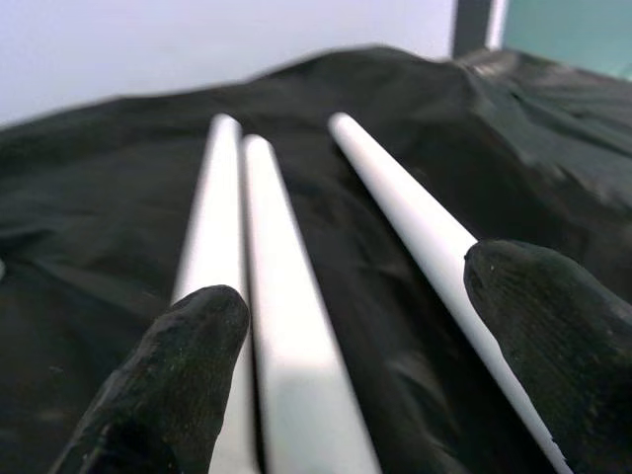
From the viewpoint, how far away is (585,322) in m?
0.064

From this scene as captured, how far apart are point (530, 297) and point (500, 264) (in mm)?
13

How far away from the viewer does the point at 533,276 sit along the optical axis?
0.247 ft

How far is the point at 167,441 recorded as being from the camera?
6.1cm

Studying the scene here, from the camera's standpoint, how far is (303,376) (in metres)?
0.134

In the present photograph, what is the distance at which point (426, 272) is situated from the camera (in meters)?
0.167

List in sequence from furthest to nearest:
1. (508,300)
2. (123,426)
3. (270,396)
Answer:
(270,396) > (508,300) > (123,426)

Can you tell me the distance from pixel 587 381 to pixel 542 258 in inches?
0.97

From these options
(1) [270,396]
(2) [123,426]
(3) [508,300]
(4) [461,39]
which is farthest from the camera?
(4) [461,39]

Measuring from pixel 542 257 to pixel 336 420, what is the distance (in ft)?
0.261

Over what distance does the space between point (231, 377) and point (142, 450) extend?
36mm

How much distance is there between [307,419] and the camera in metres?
0.123

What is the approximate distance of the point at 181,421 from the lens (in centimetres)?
6.4

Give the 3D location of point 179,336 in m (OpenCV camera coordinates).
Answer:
(-0.025, 0.019, 0.072)

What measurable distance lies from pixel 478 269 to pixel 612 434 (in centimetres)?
4.2

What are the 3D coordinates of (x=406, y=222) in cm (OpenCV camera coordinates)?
(4.2, -0.5, 18.8)

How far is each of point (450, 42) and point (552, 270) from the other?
0.627m

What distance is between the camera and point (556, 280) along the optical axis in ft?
0.233

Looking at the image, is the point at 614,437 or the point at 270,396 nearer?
the point at 614,437

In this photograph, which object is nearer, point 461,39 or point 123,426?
point 123,426

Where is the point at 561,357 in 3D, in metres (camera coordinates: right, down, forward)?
(0.041, 0.021, 0.066)

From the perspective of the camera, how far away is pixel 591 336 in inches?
2.46
